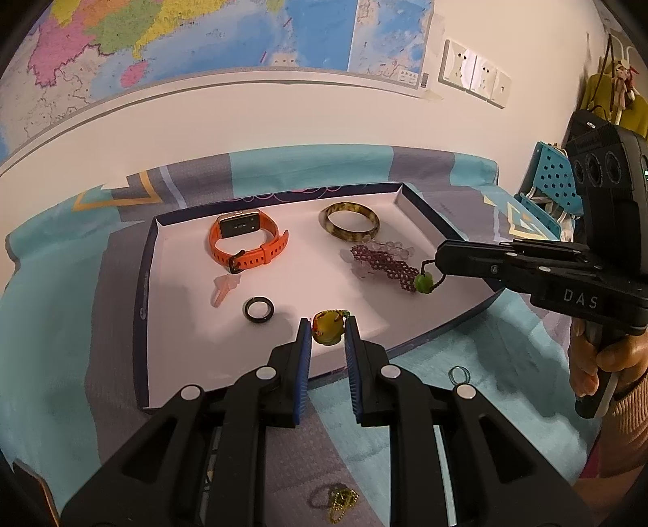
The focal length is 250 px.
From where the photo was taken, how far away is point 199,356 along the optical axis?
0.485 feet

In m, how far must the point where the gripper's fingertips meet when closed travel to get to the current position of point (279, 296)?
0.074

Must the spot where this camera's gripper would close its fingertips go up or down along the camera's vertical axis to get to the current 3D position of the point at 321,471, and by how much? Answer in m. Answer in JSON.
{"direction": "down", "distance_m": 0.090}

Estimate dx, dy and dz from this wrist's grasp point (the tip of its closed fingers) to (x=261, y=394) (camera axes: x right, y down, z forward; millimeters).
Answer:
(-20, 8, -61)

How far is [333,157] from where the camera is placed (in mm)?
336

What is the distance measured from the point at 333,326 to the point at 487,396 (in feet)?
0.485

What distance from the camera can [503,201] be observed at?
0.405 m

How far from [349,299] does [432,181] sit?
1.174 ft

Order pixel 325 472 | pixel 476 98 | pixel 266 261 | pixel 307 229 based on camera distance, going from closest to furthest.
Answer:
1. pixel 325 472
2. pixel 266 261
3. pixel 307 229
4. pixel 476 98

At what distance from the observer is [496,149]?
487mm

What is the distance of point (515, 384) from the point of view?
0.495 ft

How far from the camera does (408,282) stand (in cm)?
20.9

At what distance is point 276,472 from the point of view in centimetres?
10.5

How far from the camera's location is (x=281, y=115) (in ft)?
0.925

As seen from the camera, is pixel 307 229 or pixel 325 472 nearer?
pixel 325 472

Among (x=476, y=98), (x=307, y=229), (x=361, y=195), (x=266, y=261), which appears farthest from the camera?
(x=476, y=98)

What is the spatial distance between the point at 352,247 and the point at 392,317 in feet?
0.236

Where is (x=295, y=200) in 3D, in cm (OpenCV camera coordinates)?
(-3.3, -6.5, 26.2)

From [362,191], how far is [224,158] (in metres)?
0.178

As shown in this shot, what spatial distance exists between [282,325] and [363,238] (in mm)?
123

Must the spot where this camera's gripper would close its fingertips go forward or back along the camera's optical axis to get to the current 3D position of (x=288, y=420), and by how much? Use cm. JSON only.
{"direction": "back", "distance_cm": 6.5}

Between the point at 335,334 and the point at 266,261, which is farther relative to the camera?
the point at 266,261

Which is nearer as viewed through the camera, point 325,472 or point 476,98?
point 325,472

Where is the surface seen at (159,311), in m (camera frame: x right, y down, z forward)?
(-0.134, 0.040, 0.165)

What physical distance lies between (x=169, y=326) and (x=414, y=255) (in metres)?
0.238

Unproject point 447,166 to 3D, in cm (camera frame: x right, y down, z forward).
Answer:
(24.7, -19.3, 43.7)

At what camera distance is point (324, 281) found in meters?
0.211
